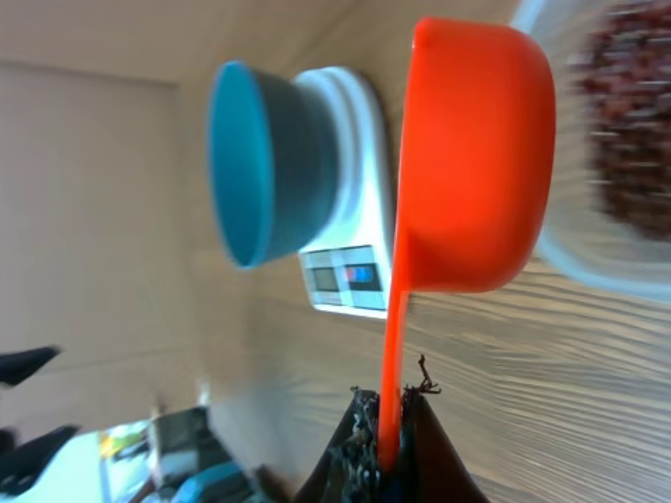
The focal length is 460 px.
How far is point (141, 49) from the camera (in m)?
0.83
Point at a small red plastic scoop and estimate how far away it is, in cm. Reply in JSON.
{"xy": [478, 123], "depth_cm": 9.1}
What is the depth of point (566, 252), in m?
0.16
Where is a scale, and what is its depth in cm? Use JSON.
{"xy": [344, 257], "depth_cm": 40.7}
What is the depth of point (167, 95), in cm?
104.2
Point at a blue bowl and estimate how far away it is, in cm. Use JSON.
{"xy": [273, 155], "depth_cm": 30.6}
